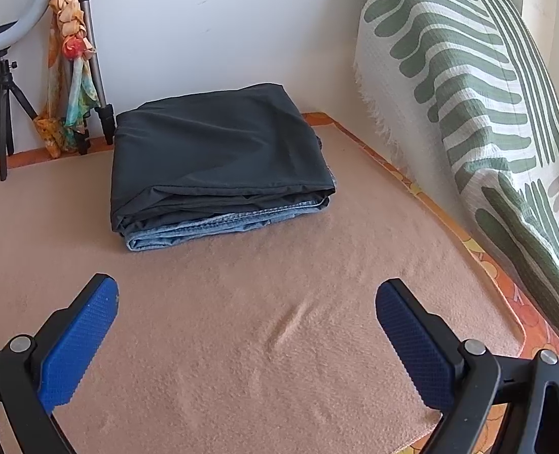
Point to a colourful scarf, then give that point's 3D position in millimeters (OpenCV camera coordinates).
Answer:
(73,63), at (-308, -242, 345)

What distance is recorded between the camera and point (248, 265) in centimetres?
30.8

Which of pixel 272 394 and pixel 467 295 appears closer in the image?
pixel 272 394

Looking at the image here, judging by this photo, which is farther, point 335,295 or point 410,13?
point 410,13

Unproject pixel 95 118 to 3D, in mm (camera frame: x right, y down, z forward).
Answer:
(-331, -190, 465)

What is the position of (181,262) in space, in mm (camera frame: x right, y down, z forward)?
(-97, 37, 302)

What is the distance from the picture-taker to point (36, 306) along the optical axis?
229 millimetres

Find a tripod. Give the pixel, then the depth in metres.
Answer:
(3, 97), 0.331 metres

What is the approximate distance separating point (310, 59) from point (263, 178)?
403 mm

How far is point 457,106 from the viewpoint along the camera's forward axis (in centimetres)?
40.2

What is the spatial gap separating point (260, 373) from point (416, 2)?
1.919 feet

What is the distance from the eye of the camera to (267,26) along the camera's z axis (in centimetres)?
50.2

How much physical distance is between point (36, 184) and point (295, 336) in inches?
17.21

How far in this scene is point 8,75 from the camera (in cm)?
32.5

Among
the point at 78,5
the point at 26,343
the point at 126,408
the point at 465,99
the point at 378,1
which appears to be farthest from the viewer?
the point at 378,1

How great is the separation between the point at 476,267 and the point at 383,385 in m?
0.195

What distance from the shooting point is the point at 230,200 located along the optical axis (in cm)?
30.4

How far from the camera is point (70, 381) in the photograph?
2.53 inches

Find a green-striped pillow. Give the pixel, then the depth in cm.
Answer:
(486,98), 42.2 cm

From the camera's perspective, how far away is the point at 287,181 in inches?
12.58
